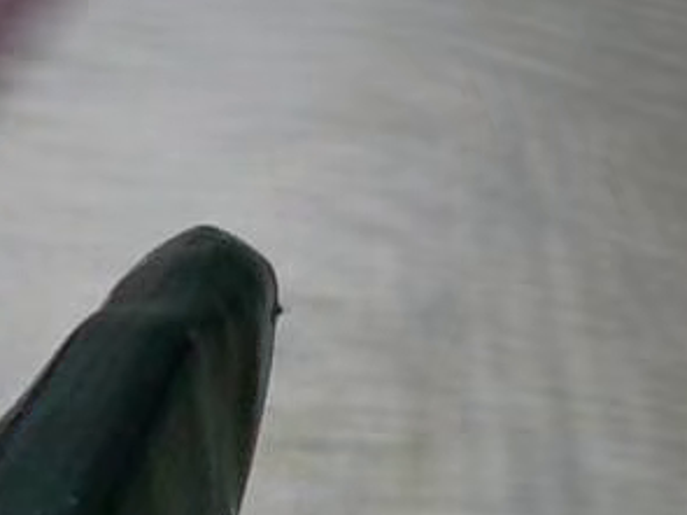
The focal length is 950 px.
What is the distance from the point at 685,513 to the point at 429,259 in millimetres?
278

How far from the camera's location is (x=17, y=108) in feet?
3.16

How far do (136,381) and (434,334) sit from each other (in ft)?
1.96

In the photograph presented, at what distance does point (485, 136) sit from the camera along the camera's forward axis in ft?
2.77

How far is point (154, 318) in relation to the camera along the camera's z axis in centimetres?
7.9

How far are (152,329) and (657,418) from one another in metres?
0.55

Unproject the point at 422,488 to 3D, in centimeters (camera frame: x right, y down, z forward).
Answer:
(4.8, 13.6, 56.1)

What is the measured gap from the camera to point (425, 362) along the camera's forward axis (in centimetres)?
64.0

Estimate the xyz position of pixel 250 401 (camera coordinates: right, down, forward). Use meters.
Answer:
(-0.009, 0.014, 0.097)

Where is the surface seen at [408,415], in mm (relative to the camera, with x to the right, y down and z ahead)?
(42, 101, 605)

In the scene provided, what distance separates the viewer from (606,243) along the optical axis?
2.347 feet

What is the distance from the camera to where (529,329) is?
2.143ft

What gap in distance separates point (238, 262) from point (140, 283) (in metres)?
0.01

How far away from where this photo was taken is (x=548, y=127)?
0.85 m

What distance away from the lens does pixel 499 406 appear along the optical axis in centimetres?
60.3

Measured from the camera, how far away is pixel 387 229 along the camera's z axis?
2.485 ft
